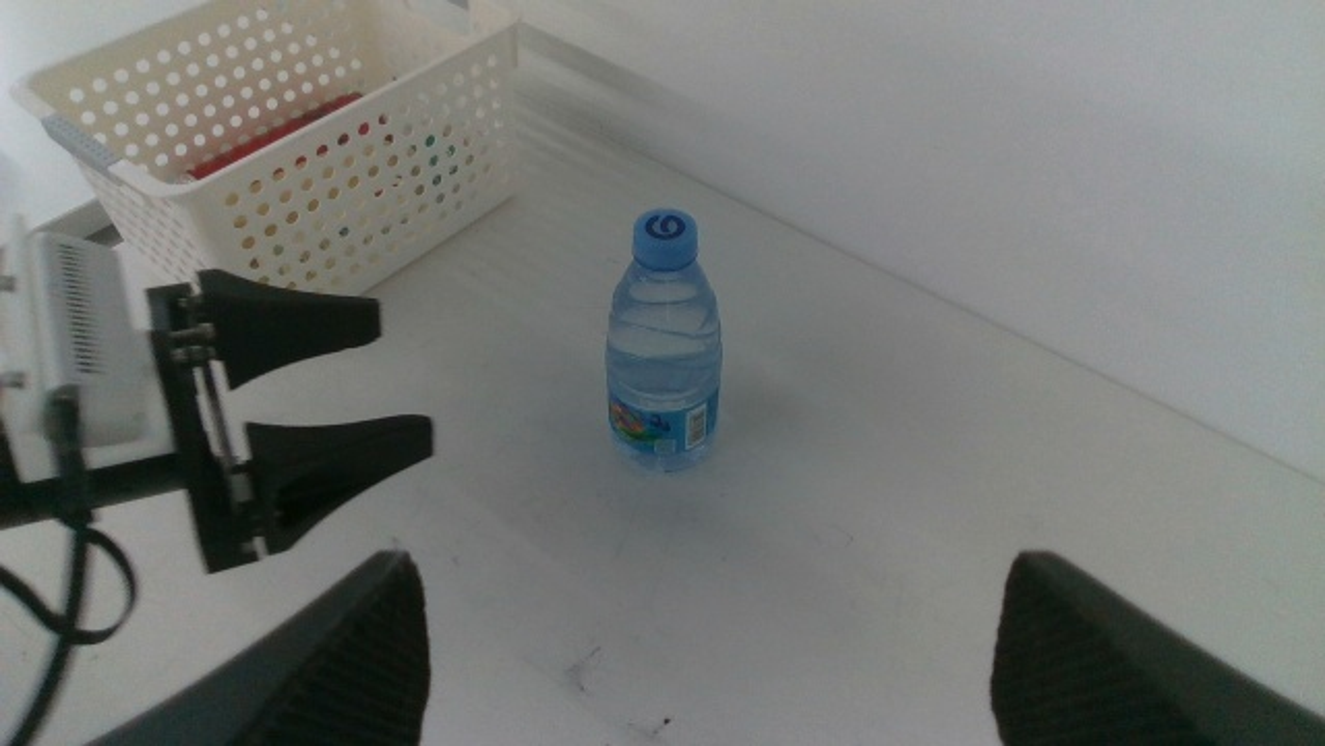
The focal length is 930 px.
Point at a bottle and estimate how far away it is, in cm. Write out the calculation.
Position in the image: (667, 353)
Edge pixels: (607, 338), (721, 338)
Size in pixels = 721 − 607 = 114 px
Actual size ≈ 6.0 cm
Distance from the camera = focal length × actual size ÷ size in pixels = 930 × 6.0 ÷ 114 = 48.9 cm
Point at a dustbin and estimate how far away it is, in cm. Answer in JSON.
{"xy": [352, 146], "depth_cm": 57.1}
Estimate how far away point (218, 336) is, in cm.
38.3
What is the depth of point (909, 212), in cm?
64.3
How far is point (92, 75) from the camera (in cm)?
59.4
